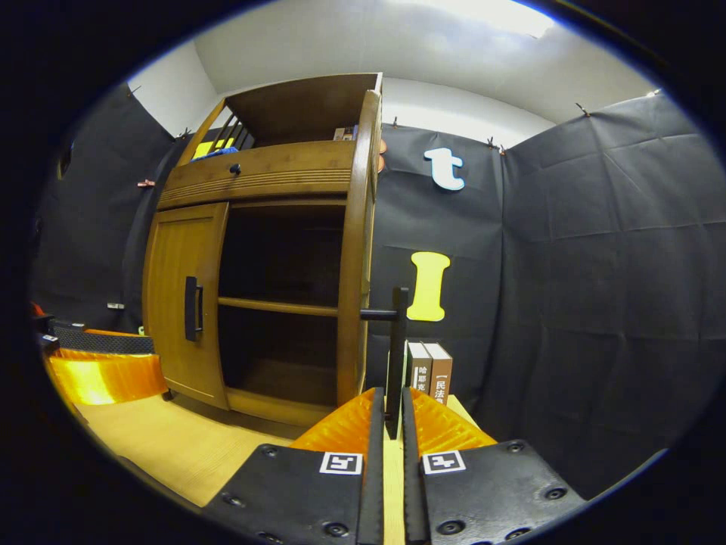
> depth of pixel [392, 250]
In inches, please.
It's about 37.9 in away.
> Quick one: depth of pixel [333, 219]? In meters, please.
It's about 0.563 m away.
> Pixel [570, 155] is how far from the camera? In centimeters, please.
The depth is 54.6 cm.
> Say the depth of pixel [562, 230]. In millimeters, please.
Roughly 626 mm from the viewpoint.
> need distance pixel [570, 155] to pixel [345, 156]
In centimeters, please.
About 85.1 cm apart.
